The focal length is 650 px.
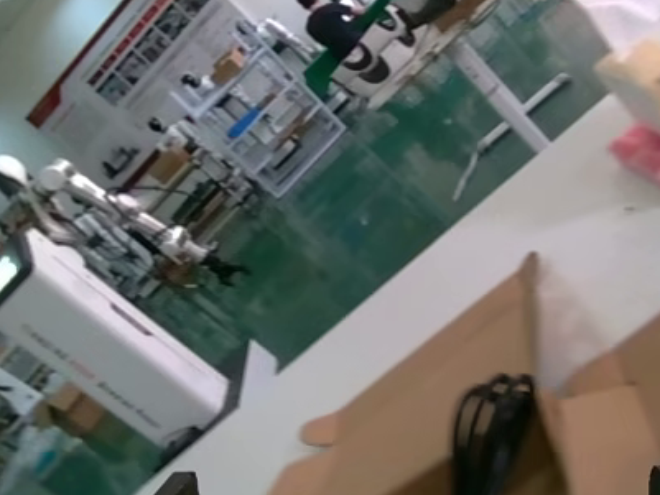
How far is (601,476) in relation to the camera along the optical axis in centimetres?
30.2

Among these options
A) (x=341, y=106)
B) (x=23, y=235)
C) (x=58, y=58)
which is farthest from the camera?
(x=58, y=58)

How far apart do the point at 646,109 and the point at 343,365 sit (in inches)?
17.11

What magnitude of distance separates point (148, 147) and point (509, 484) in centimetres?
754.6

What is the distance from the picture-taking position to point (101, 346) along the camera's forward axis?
2339mm

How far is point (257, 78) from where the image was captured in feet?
21.589

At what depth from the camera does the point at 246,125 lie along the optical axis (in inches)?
257.76

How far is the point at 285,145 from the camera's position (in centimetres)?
663.5

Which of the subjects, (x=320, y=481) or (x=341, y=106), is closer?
(x=320, y=481)

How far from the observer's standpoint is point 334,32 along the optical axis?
5.153 metres

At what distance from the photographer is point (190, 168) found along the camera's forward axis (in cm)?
704.1

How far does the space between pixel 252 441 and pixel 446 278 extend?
1.030 ft

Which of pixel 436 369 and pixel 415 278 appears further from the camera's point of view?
pixel 415 278

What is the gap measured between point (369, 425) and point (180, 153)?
6814mm

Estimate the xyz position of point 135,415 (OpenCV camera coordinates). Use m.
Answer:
(-0.688, 0.599, 2.419)

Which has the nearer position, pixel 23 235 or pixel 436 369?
pixel 436 369

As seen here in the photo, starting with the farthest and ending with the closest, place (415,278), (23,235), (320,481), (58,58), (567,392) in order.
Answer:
(58,58), (23,235), (415,278), (320,481), (567,392)

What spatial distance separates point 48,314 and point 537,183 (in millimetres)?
2026

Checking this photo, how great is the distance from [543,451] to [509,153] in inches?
94.68

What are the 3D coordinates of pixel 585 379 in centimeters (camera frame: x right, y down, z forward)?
(16.7, 8.6, 41.0)

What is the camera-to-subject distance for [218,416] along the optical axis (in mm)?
2358

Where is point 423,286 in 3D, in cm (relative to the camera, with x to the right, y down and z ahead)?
(10.7, 4.5, 72.9)

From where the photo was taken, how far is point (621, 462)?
309 mm
